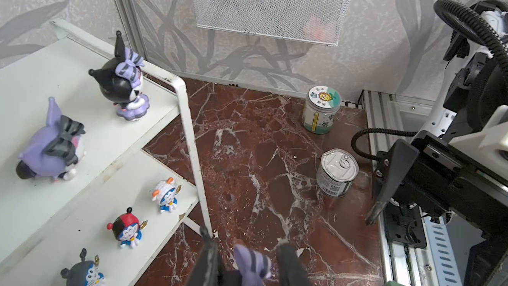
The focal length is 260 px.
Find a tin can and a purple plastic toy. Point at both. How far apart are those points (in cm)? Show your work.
Tin can: pixel (337, 170), depth ≈ 53.0 cm
Purple plastic toy: pixel (255, 266), depth ≈ 10.0 cm
Offset across the image ≈ 18.6 cm
Depth offset = 53.0 - 10.0 = 43.0 cm
Distance = √(offset across the image² + depth offset²) = √(18.6² + 43.0²) = 46.9 cm
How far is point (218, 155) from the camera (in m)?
0.620
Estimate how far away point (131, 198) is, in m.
0.371
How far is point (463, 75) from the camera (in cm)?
33.0
